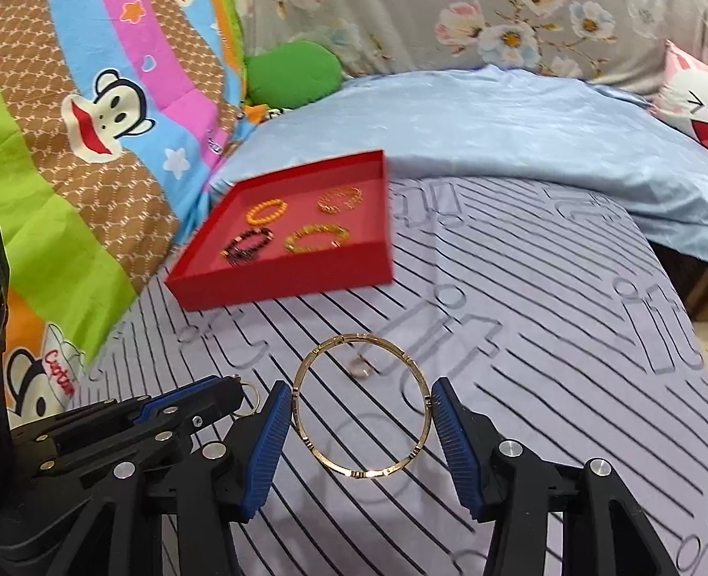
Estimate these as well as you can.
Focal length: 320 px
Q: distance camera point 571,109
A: 21.7 inches
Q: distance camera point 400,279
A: 11.6 inches
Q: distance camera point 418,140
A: 18.7 inches
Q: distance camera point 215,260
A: 15.8 inches
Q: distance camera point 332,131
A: 23.4 inches
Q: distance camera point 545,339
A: 8.3 inches
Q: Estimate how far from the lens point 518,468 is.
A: 2.4 inches
